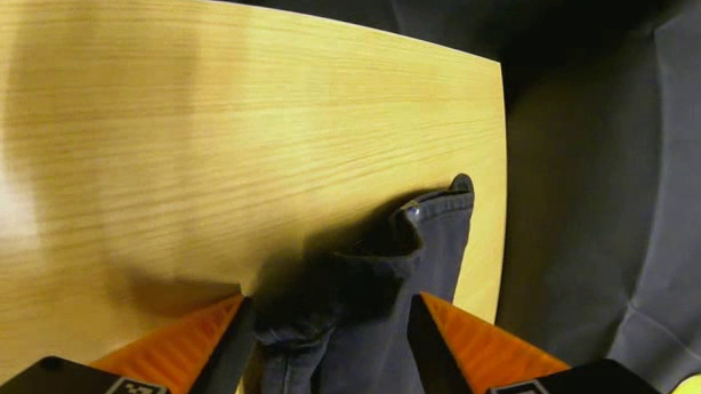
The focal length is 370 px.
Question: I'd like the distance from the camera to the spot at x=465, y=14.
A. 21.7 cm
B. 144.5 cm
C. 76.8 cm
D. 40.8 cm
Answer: D

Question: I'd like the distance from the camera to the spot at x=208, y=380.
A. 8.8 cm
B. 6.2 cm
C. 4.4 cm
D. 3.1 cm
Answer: A

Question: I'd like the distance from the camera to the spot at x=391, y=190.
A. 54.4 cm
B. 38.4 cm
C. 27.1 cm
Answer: C

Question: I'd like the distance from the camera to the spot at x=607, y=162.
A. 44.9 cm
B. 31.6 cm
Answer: B

